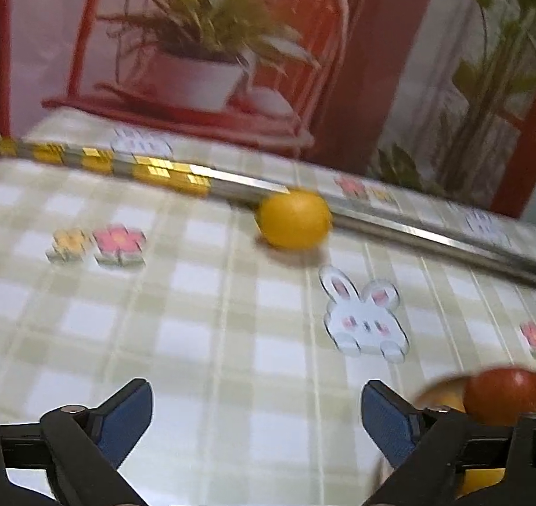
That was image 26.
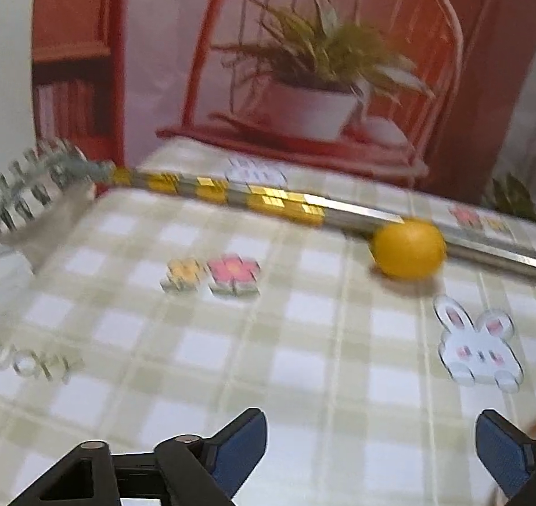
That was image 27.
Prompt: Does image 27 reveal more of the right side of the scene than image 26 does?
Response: no

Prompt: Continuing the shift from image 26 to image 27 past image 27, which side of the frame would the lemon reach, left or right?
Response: right

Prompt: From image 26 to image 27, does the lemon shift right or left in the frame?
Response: right

